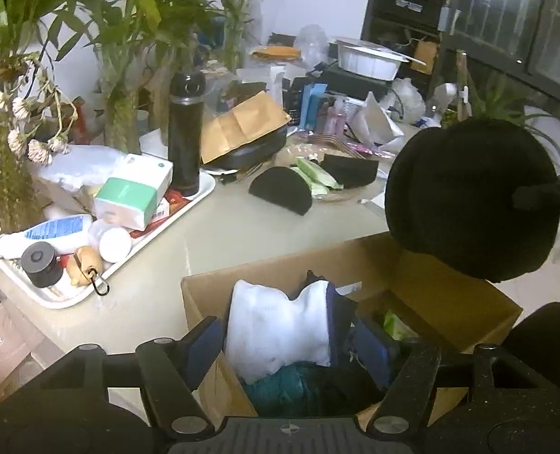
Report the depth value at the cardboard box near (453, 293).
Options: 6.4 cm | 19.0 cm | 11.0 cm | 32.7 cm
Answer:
32.7 cm
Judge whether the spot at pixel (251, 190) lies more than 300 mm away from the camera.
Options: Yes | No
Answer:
Yes
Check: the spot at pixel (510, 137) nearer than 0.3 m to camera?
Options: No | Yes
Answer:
Yes
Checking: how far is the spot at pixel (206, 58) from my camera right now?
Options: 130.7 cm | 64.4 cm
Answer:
64.4 cm
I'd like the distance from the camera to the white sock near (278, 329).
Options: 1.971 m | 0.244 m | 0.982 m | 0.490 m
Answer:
0.244 m
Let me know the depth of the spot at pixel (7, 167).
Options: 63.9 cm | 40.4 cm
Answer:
40.4 cm
